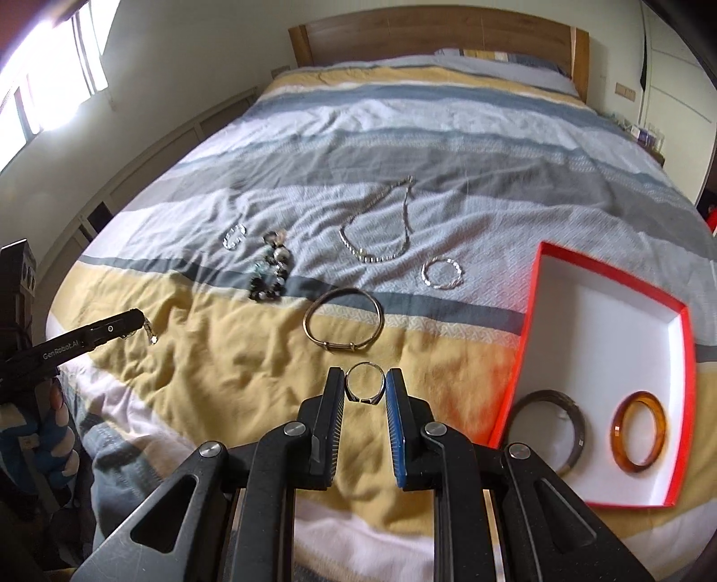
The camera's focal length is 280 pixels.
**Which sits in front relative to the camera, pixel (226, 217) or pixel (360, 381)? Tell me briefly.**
Should be pixel (360, 381).

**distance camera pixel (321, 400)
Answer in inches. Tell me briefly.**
About 3.7 inches from the camera.

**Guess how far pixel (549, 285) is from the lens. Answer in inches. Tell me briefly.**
Around 8.9 inches.

